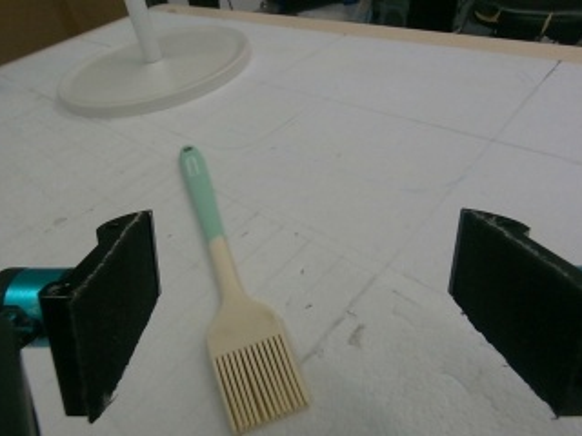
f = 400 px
**What depth does the camera see the spatula seen at (228, 291) at? Answer in centimeters.**
18.2 cm

**how much farther is the point at (497, 48) compared to the point at (550, 300)
Answer in centimeters.**
27.4 cm

**What's farther from the viewpoint: the point at (157, 282) or the point at (79, 251)?**
The point at (79, 251)

**Of the point at (493, 91) and the point at (139, 411), which has the smaller depth?**
The point at (139, 411)

**Distance of the point at (170, 149) from the lens? Answer in centimeters.**
29.0 cm

